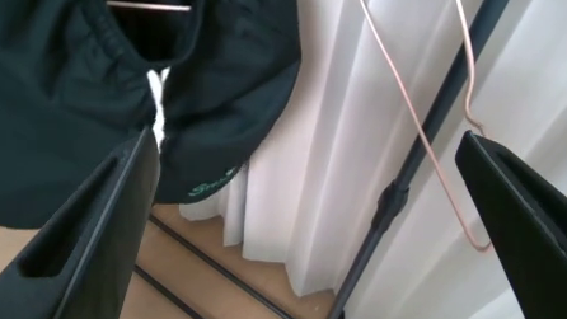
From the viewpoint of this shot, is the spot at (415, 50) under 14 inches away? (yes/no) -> no
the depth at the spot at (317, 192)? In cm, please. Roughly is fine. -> Close to 92 centimetres.
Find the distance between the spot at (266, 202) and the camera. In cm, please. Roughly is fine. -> That's 109 centimetres.
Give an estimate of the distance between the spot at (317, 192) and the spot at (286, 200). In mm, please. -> About 167 millimetres apart.
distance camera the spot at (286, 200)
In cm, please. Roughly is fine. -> Depth: 107 centimetres.
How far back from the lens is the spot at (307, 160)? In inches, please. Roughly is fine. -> Around 38 inches.
